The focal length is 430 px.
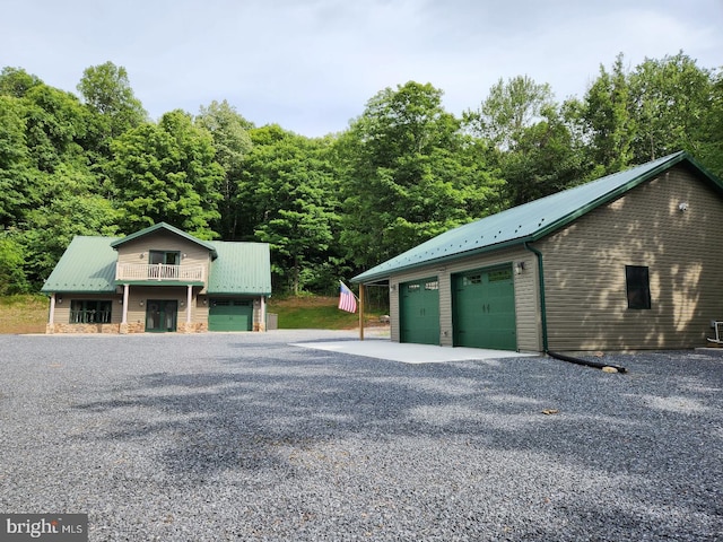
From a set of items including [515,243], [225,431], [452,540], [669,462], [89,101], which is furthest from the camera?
[89,101]

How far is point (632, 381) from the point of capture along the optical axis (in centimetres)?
636

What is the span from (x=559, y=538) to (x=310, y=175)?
35.3 meters

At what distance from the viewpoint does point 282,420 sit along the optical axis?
13.9ft

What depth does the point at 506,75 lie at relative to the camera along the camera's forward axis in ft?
107

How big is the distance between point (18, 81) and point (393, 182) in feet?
122

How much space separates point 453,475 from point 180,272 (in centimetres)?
2287

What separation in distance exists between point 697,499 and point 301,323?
2695 centimetres

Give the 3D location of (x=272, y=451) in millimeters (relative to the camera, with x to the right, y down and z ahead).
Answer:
(-687, 1396, 3312)

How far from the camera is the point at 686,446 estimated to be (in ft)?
11.2

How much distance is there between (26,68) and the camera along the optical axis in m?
39.7

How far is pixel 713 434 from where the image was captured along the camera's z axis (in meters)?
3.77

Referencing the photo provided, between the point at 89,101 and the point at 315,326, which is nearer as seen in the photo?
the point at 315,326

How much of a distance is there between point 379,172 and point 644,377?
21.4 m

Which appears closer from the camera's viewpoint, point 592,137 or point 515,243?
point 515,243

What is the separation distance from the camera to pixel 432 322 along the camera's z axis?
1336 centimetres

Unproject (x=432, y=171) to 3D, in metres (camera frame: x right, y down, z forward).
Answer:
(4.36, -6.17, 26.39)

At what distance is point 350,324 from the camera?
26469 mm

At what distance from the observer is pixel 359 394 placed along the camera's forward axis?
5.48 metres

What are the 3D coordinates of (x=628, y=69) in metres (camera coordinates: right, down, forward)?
(18.12, -13.68, 29.00)

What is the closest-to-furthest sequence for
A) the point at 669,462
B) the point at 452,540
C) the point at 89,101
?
the point at 452,540
the point at 669,462
the point at 89,101

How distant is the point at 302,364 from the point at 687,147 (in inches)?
883

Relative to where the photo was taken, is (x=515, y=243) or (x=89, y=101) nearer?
(x=515, y=243)
